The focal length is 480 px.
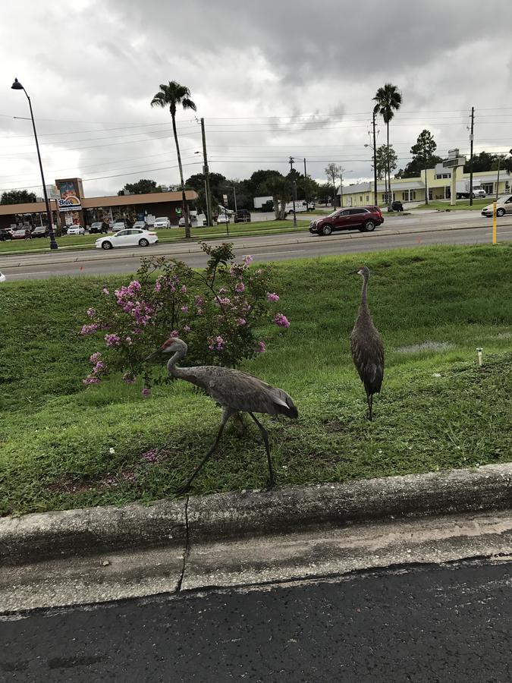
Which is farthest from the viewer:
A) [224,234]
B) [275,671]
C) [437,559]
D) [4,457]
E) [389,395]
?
[224,234]

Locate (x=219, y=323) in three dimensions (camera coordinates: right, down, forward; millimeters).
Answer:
(-317, -155, 4223)

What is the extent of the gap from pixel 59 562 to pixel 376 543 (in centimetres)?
195

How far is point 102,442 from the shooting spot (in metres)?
4.15

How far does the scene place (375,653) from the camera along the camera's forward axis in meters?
2.19

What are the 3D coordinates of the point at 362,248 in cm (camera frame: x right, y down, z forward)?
(380, -332, 1731)

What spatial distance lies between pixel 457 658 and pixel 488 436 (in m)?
2.00

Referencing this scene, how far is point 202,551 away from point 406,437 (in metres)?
1.87

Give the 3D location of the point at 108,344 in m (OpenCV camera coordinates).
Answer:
(-1.23, 0.03, 4.06)

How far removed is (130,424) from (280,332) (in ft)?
14.3

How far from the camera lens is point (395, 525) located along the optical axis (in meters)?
3.11

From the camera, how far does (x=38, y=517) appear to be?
3.10 metres

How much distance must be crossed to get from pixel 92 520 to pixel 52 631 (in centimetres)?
69

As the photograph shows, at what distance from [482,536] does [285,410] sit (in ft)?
4.69

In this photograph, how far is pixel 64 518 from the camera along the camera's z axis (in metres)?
3.07

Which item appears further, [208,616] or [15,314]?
[15,314]

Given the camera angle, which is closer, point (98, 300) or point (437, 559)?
point (437, 559)

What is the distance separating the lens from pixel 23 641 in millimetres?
2396

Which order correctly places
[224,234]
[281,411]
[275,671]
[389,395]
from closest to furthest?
[275,671] → [281,411] → [389,395] → [224,234]

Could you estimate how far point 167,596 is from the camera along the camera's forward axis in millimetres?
2646

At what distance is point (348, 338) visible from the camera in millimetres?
8195

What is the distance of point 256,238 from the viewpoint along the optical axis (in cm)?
2823

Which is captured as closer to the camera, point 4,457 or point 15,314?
point 4,457
